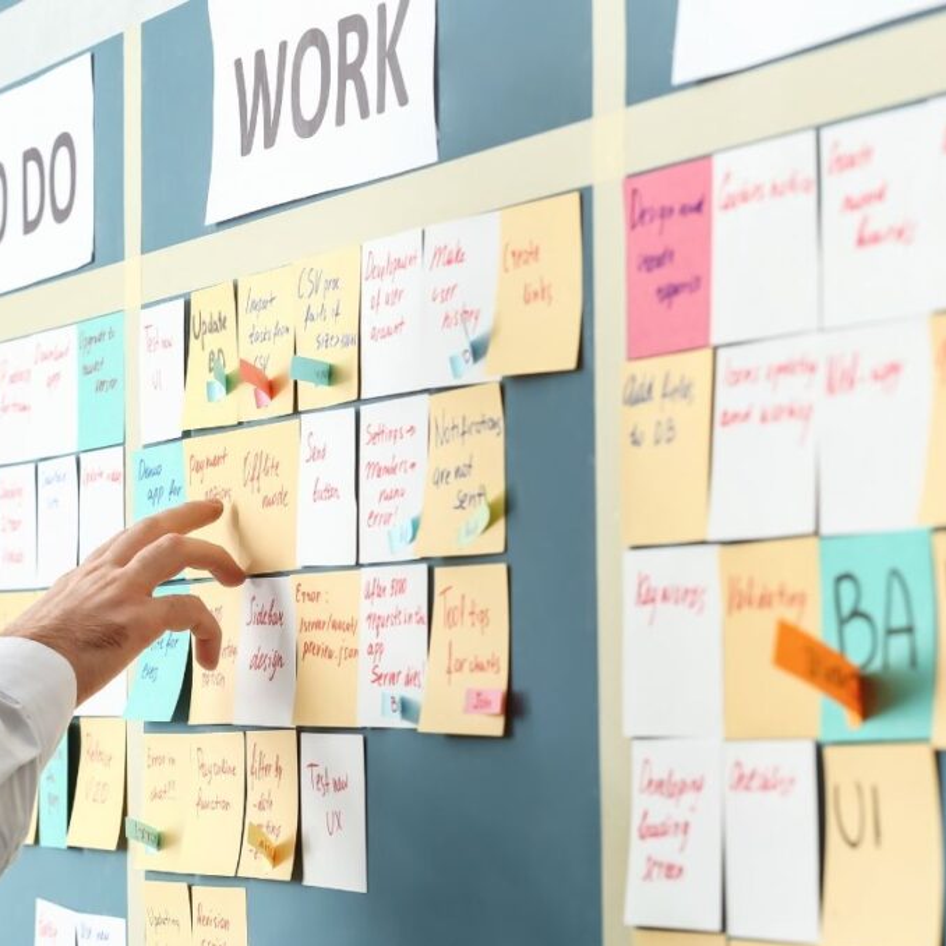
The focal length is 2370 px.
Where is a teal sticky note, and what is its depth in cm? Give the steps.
Location: (882, 631)
Edges: (875, 536), (890, 738)
Size in pixels = √((890 - 875)² + (738 - 536)²) = 203 px
Real size ≈ 7.7 cm
Distance from the camera = focal length × real size / size in pixels = 2370 × 7.7 / 203 = 89.9 cm
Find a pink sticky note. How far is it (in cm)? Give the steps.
Location: (669, 257)
Edges: (663, 353), (676, 165)
Size in pixels = √((676 - 663)² + (353 - 165)²) = 188 px
Real size ≈ 7.7 cm
Distance from the camera = focal length × real size / size in pixels = 2370 × 7.7 / 188 = 97.1 cm
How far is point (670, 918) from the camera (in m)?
0.95
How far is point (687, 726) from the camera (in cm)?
95.1
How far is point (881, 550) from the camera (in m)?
0.90
